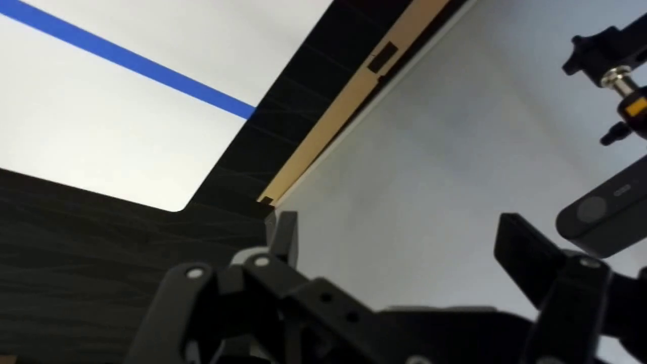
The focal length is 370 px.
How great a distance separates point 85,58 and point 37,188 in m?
1.25

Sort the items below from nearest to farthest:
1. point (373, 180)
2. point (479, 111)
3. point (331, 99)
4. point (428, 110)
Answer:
1. point (479, 111)
2. point (428, 110)
3. point (373, 180)
4. point (331, 99)

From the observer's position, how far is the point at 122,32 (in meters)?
0.39

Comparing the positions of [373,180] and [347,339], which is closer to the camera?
[347,339]

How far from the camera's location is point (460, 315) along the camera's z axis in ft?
0.31

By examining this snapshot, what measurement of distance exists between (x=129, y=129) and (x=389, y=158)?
30.48 inches

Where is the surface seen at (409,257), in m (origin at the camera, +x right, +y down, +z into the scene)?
(0.212, 0.187, 0.944)

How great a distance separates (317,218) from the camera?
4.266 ft

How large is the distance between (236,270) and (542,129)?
0.85 m

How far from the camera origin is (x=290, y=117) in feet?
4.44

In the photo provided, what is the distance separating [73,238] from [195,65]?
5.058 feet

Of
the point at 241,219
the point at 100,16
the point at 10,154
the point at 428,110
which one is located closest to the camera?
the point at 100,16

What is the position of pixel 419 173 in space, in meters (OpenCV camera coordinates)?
(0.253, -0.028, 1.009)

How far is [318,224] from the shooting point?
4.211 ft

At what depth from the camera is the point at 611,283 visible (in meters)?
0.11

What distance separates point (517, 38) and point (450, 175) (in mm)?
381

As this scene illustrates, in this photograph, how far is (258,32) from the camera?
0.41 metres

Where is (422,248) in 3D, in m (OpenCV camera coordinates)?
(0.240, 0.161, 0.920)

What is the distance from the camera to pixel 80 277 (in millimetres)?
1812

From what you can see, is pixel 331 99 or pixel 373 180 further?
pixel 331 99

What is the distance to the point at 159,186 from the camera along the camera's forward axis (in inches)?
22.72

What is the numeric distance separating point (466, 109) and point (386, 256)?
17.31 inches
